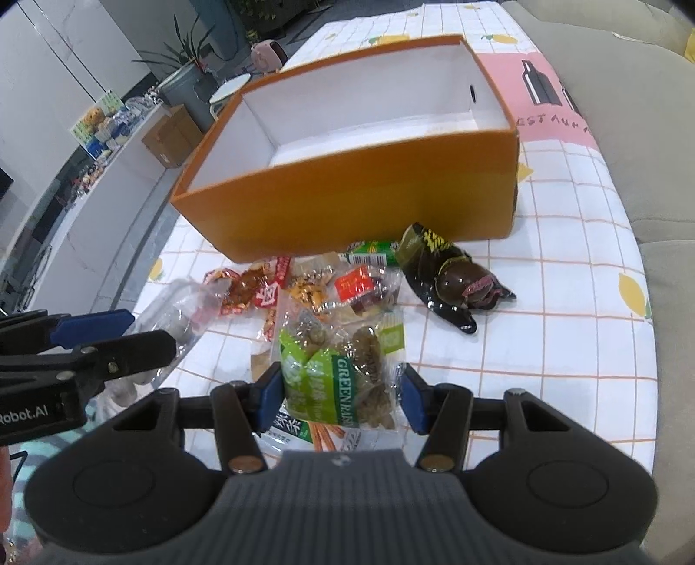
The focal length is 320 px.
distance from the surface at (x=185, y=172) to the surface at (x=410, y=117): 0.288 meters
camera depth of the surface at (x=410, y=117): 0.381 meters
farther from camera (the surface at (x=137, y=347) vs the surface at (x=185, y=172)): The surface at (x=185, y=172)
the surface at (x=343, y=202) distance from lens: 0.250 meters
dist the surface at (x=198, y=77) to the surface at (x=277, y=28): 1.553 meters
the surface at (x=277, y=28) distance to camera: 2.252 meters
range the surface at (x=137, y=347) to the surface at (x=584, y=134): 0.478 meters
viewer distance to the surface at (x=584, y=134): 0.286 meters
